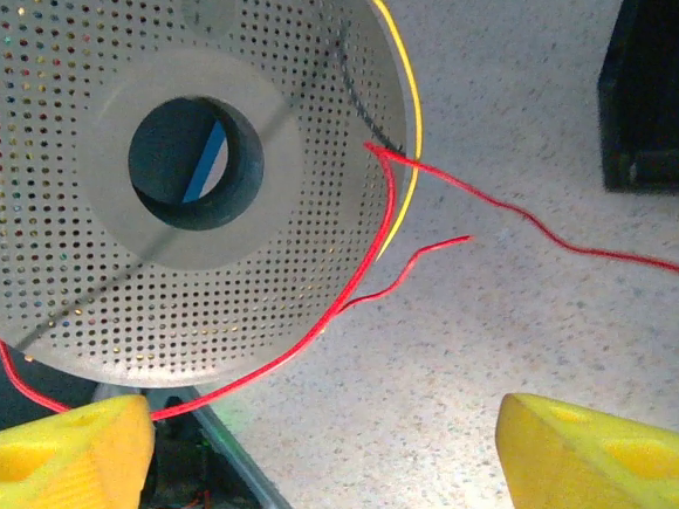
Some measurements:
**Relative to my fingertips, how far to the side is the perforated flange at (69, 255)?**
left by 94 millimetres

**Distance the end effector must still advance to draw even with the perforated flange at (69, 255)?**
about 83 millimetres

